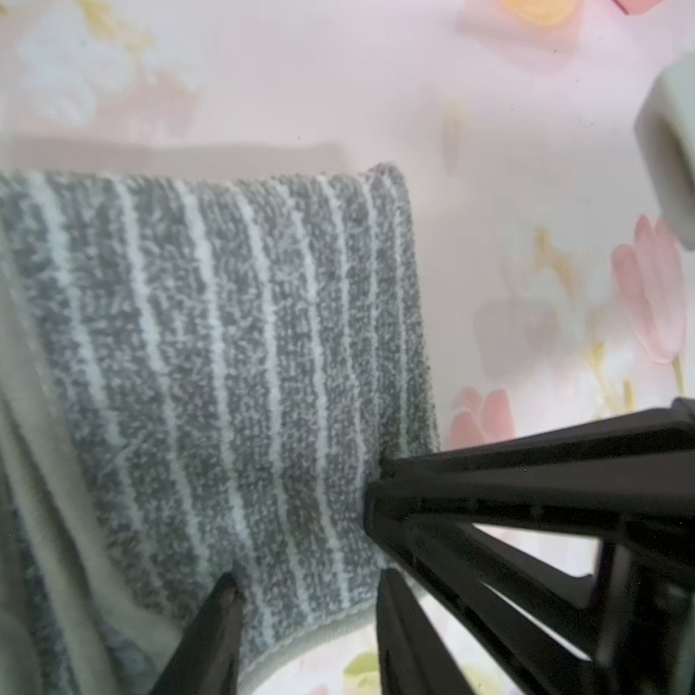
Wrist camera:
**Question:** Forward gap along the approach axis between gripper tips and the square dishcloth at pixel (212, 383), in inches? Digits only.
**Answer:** 1.0

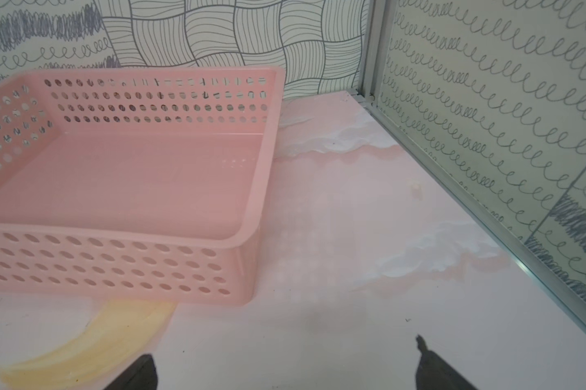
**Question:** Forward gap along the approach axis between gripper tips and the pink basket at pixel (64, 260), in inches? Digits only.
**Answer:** 3.8

